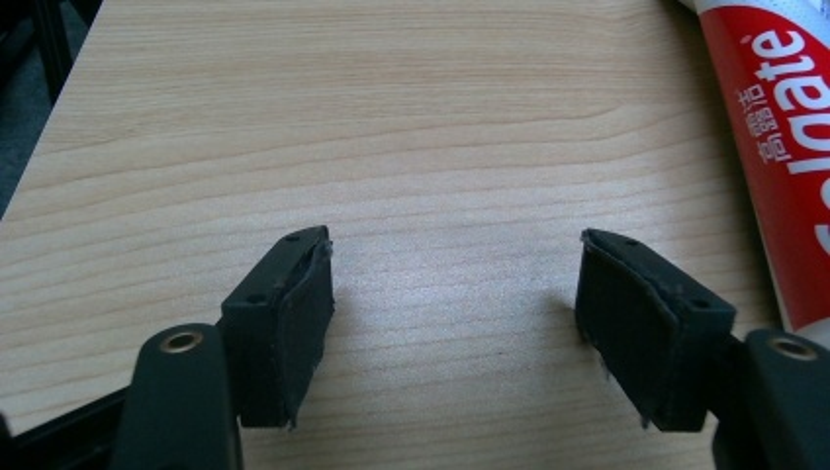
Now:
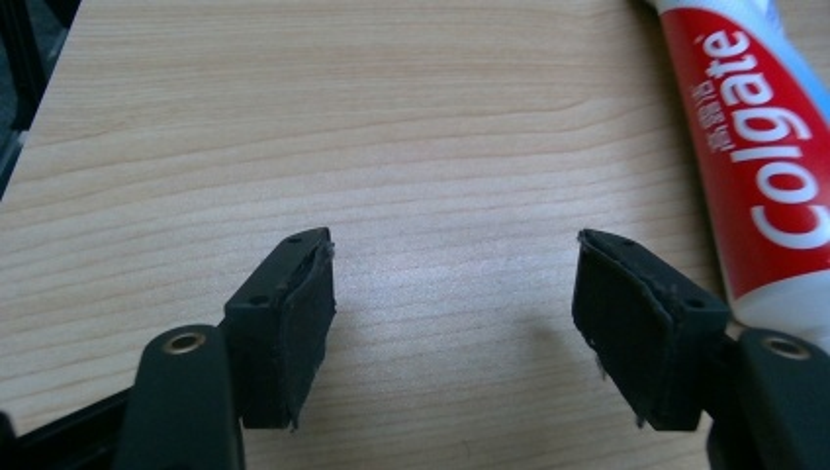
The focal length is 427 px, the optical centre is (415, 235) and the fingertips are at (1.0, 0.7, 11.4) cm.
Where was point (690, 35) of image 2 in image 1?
[736, 35]
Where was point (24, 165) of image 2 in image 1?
[32, 173]
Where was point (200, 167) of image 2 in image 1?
[208, 175]
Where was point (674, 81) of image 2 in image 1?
[716, 86]
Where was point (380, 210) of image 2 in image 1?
[395, 223]
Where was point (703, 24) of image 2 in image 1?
[751, 23]
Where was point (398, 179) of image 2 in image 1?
[414, 189]
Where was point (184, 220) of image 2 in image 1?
[189, 231]
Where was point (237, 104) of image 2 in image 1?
[249, 111]
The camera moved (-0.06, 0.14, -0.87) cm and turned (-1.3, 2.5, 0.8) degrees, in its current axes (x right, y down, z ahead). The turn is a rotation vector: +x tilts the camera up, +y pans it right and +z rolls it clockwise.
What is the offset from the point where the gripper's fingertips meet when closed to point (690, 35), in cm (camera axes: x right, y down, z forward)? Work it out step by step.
In image 1: (736, 35)
Lens distortion: small
With the camera's turn undone = (736, 35) rotated by (1.3, -2.5, -0.8) degrees = (708, 25)
Parallax in x = 708 - 690 = 18 px
Pixels from centre = 708 - 415 = 293 px
Depth = (focal length · move right - pixels from centre · move ahead) / parallax = (427 · (-0.06) - 293 · (-0.87)) / 18 = (-25.62 - (-254.91)) / 18 = 229.29 / 18 = 12.7 cm
Right of the camera = (x - centre x) · depth / focal length = (690 - 415) · 12.7 / 427 = 8.2 cm
Down from the camera = (y - centre y) · depth / focal length = (35 - 235) · 12.7 / 427 = -5.9 cm
Offset = (right, down, depth) - fingertips = (8.2, -5.9, 12.7) - (1.0, 0.7, 11.4) = (7.2, -6.6, 1.3) cm
Between the fingers? no
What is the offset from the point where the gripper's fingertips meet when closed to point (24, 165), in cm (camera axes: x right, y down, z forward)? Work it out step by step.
In image 1: (32, 173)
Lens distortion: small
With the camera's turn undone = (32, 173) rotated by (1.3, -2.5, -0.8) degrees = (-5, 166)
Parallax in x = -5 - 24 = -29 px
Pixels from centre = -5 - 415 = -420 px
Depth = (focal length · move right - pixels from centre · move ahead) / parallax = (427 · (-0.06) - (-420) · (-0.87)) / (-29) = (-25.62 - 365.4) / (-29) = -391.02 / (-29) = 13.5 cm
Right of the camera = (x - centre x) · depth / focal length = (24 - 415) · 13.5 / 427 = -12.4 cm
Down from the camera = (y - centre y) · depth / focal length = (165 - 235) · 13.5 / 427 = -2.2 cm
Offset = (right, down, depth) - fingertips = (-12.4, -2.2, 13.5) - (1.0, 0.7, 11.4) = (-13.4, -2.9, 2.1) cm
Between the fingers? no
